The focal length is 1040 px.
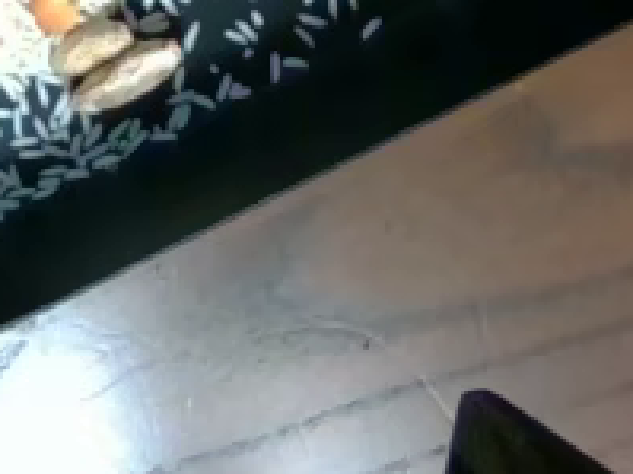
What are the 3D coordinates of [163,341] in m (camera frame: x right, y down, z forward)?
(-0.038, 0.026, 0.260)

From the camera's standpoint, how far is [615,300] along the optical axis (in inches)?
11.09

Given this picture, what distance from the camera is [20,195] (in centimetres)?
23.5

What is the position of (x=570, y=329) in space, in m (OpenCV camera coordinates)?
(0.060, 0.022, 0.282)

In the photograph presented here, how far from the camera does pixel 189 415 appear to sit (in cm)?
26.8

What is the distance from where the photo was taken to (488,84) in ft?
0.693

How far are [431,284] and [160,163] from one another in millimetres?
75

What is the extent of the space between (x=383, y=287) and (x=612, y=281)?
56mm

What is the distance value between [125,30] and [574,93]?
0.107 metres

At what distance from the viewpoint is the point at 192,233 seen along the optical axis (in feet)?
0.681

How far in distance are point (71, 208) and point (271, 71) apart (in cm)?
5.6

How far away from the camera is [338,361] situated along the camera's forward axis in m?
0.272

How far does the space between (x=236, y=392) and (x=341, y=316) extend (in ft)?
0.107

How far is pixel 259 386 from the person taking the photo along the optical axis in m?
0.270

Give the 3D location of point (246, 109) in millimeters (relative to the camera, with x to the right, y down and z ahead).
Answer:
(-16, -29, 238)

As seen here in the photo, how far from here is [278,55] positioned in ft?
0.777

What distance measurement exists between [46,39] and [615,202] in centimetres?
14.3

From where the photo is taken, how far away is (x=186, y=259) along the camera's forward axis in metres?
0.253
